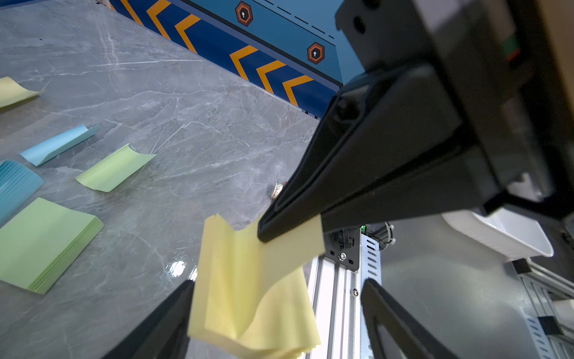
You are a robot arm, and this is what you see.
### From which side should air be blown at the curled green page at (x=118, y=166) to move it toward the photo's middle, left or right? Answer in JSON.
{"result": "left"}

### Would pulling the curled green page at (x=118, y=166) to the right bring it closer to the centre of the photo? Answer in JSON.
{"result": "yes"}

### Which way, right or left, would I slide the gripper in a photo edit to move it toward the blue page at (x=46, y=150)? Answer in JSON.
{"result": "left"}

